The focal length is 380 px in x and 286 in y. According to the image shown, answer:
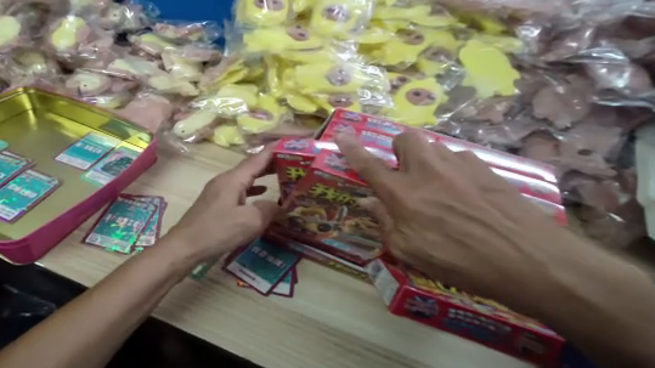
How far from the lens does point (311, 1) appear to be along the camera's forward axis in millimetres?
500

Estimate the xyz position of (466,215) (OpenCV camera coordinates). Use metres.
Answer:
(0.072, 0.021, 0.262)

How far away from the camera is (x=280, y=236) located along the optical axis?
0.44 metres

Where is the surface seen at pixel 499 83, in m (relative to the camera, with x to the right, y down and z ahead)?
(0.219, -0.184, 0.602)

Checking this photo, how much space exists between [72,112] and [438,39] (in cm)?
57.2

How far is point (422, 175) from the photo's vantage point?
0.908 ft

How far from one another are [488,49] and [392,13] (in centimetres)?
14.6

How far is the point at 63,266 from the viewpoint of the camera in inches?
13.81

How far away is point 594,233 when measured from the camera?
0.66 metres

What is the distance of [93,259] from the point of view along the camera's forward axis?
368 mm

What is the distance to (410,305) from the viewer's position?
13.00 inches

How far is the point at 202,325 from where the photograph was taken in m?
0.36

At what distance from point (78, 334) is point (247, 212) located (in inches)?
6.39

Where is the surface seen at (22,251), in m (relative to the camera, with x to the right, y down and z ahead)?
(-0.295, 0.097, 0.323)

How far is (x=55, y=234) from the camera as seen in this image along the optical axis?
0.35 m
